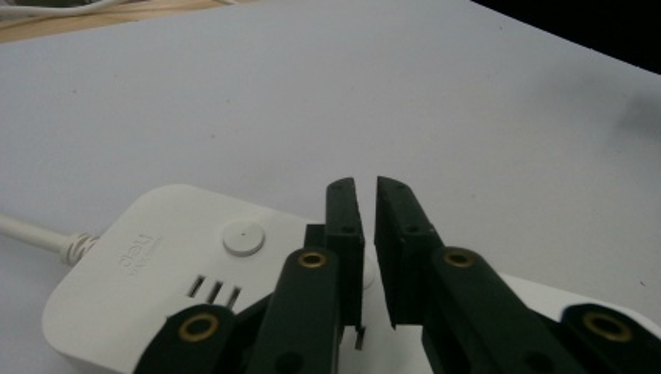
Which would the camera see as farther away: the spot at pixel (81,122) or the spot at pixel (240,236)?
the spot at pixel (81,122)
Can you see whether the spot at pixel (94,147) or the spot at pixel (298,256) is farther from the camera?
the spot at pixel (94,147)
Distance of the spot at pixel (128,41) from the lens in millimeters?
266 millimetres
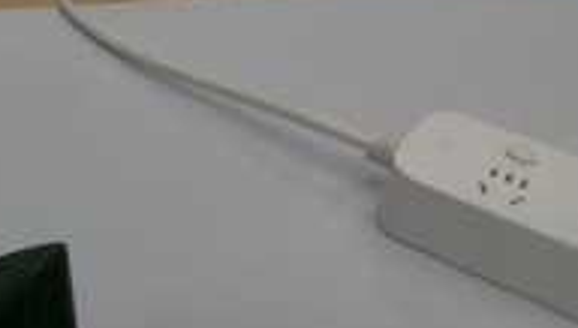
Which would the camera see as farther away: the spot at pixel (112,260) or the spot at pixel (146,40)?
the spot at pixel (146,40)
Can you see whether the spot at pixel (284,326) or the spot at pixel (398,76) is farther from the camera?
the spot at pixel (398,76)
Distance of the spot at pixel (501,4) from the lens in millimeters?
533 millimetres
